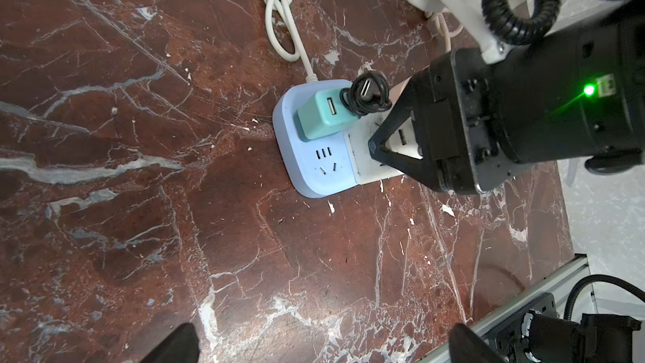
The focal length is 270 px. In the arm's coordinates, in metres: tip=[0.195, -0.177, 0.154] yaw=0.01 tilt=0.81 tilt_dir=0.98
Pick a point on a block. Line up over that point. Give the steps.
Block: at (324, 116)
Spot straight below the gripper: (232, 284)
Offset right in the image ≈ 0.045 m
Offset up in the image ≈ 0.119 m
Image right, in the arm's axes = (cos(yaw), sin(yaw)) = (cos(0.01), sin(0.01)) = (1.000, 0.010)
Image up, in the arm's axes = (-sin(yaw), cos(yaw)) = (-0.010, 1.000)
Move = offset right × image right + offset up × image up = 0.045 × (1.000, 0.010) + 0.119 × (-0.010, 1.000) = (0.044, 0.119) m
New position = tip + move = (0.195, -0.177) + (0.044, 0.119) = (0.239, -0.058) m
Length of the move = √(0.044² + 0.119²) = 0.127 m
Lined up already (within 0.02 m)? 0.127 ≥ 0.02, so no
